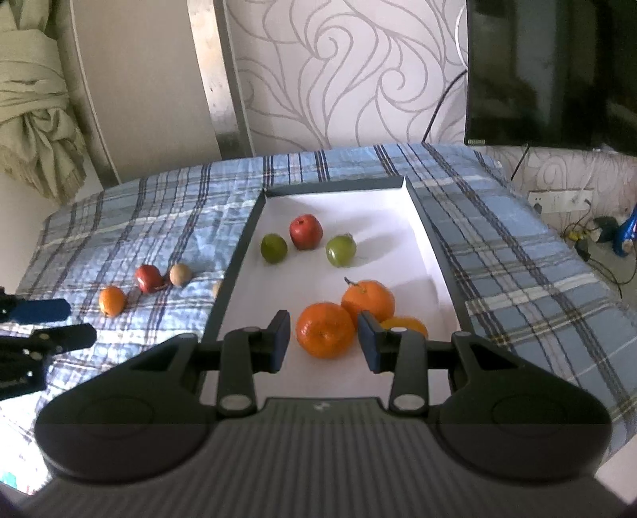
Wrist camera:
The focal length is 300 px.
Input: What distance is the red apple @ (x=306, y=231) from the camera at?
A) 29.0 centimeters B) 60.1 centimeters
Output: A) 29.0 centimeters
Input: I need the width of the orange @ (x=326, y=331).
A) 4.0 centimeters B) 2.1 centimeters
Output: A) 4.0 centimeters
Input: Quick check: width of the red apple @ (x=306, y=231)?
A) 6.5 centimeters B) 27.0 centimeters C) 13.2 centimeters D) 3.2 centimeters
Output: D) 3.2 centimeters
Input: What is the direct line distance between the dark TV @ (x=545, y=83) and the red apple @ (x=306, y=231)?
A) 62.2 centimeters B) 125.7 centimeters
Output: A) 62.2 centimeters
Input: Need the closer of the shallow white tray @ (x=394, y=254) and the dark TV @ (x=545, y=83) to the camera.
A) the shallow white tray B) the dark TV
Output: A) the shallow white tray
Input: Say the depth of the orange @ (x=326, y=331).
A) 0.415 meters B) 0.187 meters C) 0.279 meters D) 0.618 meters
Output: B) 0.187 meters
